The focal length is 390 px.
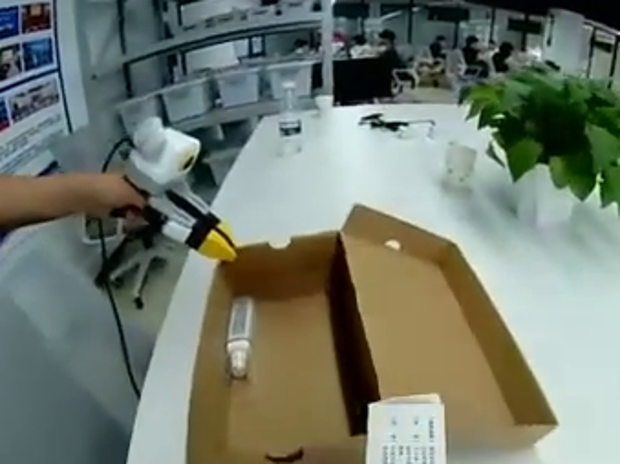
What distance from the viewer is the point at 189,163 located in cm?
45.1

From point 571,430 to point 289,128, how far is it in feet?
3.209

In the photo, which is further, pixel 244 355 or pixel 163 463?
pixel 244 355

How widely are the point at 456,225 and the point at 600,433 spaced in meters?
0.435

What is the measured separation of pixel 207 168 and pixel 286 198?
206.9 cm

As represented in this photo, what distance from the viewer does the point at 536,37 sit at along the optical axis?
5.205m

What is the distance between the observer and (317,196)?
31.60 inches

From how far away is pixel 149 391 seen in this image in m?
0.409

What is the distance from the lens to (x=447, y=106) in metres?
1.649

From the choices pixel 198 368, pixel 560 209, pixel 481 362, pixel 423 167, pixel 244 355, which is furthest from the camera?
pixel 423 167

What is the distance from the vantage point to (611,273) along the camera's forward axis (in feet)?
1.614

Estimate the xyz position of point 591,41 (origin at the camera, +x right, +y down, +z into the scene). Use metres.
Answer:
(4.088, -3.569, 4.590)

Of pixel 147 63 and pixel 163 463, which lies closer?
pixel 163 463

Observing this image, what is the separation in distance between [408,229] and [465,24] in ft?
21.961

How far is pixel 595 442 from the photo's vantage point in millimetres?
257

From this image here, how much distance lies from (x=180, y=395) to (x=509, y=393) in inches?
14.05

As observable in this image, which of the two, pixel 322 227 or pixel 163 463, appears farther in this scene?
pixel 322 227

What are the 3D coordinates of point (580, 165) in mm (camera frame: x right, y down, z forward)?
(409, -135, 503)

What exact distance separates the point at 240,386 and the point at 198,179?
8.393ft

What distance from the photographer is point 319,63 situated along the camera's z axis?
7.258 ft

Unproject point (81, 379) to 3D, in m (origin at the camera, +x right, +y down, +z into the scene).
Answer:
(-0.272, 0.139, 0.368)

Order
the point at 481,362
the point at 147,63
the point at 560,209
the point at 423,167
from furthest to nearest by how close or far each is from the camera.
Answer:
1. the point at 147,63
2. the point at 423,167
3. the point at 560,209
4. the point at 481,362

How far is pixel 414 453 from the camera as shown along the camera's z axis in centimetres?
10.6
